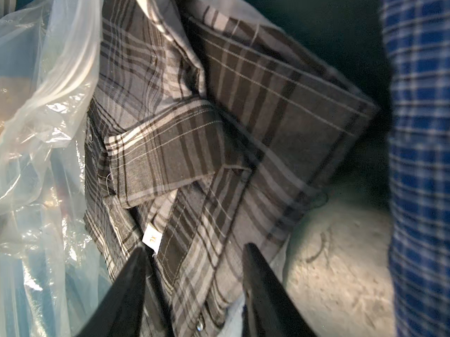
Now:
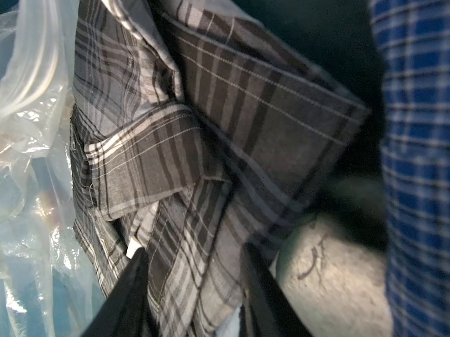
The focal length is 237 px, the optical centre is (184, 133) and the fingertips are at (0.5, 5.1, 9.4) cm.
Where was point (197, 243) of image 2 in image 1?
[215, 226]
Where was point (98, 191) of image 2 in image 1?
[117, 180]
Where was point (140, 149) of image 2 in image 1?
[162, 141]
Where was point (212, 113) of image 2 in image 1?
[234, 108]
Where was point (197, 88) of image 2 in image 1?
[220, 86]
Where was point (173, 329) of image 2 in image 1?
[187, 308]
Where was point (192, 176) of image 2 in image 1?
[214, 165]
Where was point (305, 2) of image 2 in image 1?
[324, 12]
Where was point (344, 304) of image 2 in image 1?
[348, 284]
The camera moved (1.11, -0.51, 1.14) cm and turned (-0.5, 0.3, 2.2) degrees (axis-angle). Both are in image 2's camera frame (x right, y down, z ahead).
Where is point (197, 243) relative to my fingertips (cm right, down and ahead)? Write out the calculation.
Match in image 1: (215, 226)
Lens distortion: small
With the camera's turn undone = (215, 226) rotated by (0.5, -0.3, -2.2) degrees = (217, 222)
Shift in y = 222 - 243 = -21 px
Pixels from centre = 222 - 133 = 89 px
Depth = (focal length × move down - pixels from centre × move ahead) / shift = (237 × (-0.51) - 89 × 1.14) / (-21) = (-120.87 - 101.46) / (-21) = -222.33 / (-21) = 10.6 cm
Right of the camera ≈ 0.6 cm
Down from the camera ≈ 4.6 cm
Offset = (right, down, depth) - fingertips = (0.6, 4.6, 10.6) - (0.5, 5.1, 9.4) = (0.1, -0.5, 1.2) cm
If I closed now, would that point be between the fingertips? maybe
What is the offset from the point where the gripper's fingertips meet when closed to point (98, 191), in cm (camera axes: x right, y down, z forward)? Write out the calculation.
Match in image 1: (117, 180)
Lens distortion: small
With the camera's turn undone = (117, 180) rotated by (0.5, -0.3, -2.2) degrees = (118, 180)
Shift in x = 118 - 98 = 20 px
Pixels from centre = 118 - 184 = -66 px
Depth = (focal length × move right - pixels from centre × move ahead) / shift = (237 × 1.11 - (-66) × 1.14) / 20 = (263.07 - (-75.24)) / 20 = 338.31 / 20 = 16.9 cm
Right of the camera ≈ -6.1 cm
Down from the camera ≈ 3.9 cm
Offset = (right, down, depth) - fingertips = (-6.1, 3.9, 16.9) - (0.5, 5.1, 9.4) = (-6.6, -1.2, 7.5) cm
If I closed now, would that point be between the fingertips? no
